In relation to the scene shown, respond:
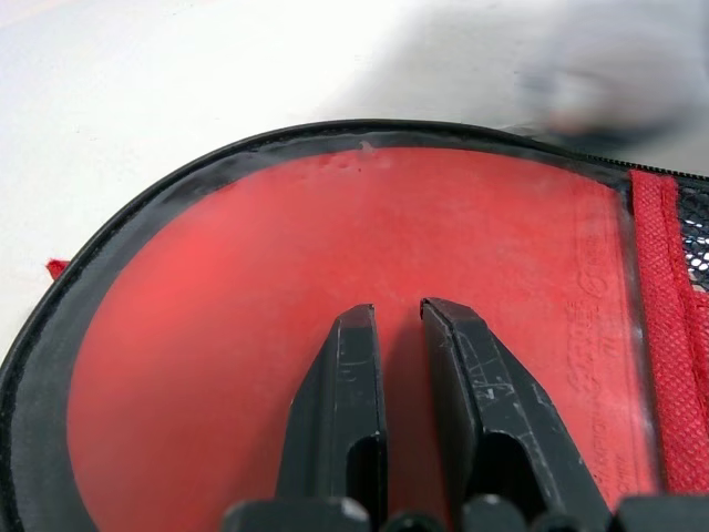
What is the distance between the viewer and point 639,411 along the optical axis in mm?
93

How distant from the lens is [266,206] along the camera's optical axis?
136 mm

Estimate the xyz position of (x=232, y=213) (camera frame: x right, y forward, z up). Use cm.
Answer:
(-3.8, 13.5, 1.7)

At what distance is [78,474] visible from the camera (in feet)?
0.310

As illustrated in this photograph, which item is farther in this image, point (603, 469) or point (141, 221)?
point (141, 221)

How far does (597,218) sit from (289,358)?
0.092m

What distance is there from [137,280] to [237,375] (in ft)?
0.144

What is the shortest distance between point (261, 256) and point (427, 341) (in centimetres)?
5.4

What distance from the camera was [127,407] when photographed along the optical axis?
101mm

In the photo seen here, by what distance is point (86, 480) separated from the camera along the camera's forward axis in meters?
0.094

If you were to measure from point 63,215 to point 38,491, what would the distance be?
0.110 meters

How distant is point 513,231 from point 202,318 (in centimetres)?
8.8

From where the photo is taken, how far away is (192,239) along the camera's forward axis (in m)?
0.130

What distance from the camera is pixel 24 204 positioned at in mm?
174

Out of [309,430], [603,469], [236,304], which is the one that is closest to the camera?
[309,430]

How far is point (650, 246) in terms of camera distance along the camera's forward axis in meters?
0.114

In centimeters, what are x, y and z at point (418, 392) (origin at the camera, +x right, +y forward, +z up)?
(1.5, 10.1, -2.9)

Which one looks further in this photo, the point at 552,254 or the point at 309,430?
the point at 552,254

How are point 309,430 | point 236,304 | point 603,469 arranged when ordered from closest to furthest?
point 309,430
point 603,469
point 236,304

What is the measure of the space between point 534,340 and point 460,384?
4.8 cm

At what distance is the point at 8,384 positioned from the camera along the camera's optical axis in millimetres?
106

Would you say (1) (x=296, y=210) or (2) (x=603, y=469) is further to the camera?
(1) (x=296, y=210)

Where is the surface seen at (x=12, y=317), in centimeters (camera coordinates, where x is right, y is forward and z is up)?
(-11.3, 14.2, -1.6)
